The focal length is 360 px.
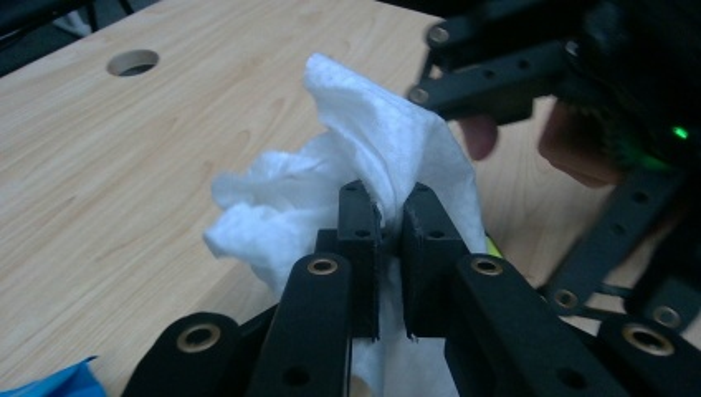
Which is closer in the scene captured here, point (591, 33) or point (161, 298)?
point (591, 33)

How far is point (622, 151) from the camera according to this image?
0.105 m

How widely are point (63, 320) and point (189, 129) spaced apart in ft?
0.524

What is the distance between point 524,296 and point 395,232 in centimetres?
3.9

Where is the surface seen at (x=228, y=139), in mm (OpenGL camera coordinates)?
(-96, 47, -287)

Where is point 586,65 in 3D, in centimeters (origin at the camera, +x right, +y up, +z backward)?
(7.0, 3.9, -10.4)

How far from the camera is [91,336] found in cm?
19.2

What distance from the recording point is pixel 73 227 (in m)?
0.234

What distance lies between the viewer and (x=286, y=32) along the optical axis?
1.289ft

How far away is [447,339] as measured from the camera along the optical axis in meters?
0.076

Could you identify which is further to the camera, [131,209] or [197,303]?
[131,209]

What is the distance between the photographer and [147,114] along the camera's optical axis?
0.305m

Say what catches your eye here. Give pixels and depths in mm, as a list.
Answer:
- crumpled white wipe [331,177]: 102 mm

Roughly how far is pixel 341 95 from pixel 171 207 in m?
0.197

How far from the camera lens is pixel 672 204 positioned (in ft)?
0.328

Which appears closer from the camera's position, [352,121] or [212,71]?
[352,121]

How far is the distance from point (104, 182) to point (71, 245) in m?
0.053

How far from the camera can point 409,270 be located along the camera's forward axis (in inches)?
3.30
